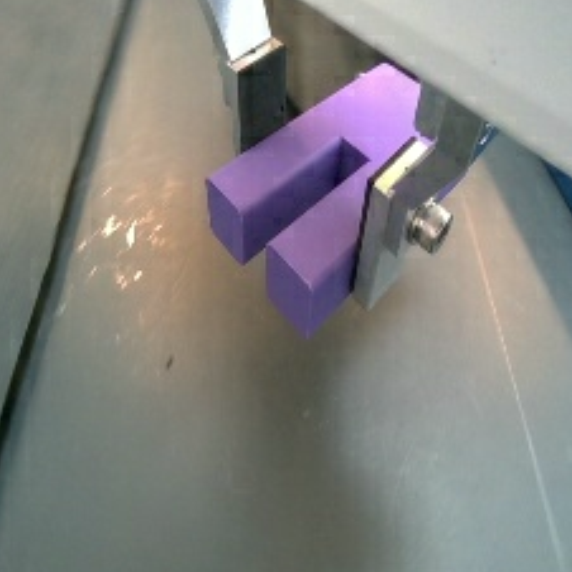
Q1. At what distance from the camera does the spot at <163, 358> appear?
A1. Roughly 20.6 cm from the viewpoint.

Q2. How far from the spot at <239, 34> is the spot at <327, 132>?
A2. Around 4.5 cm.

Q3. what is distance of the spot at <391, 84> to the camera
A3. It's roughly 18.0 cm from the lens.

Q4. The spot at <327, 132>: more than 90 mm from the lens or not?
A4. Yes.

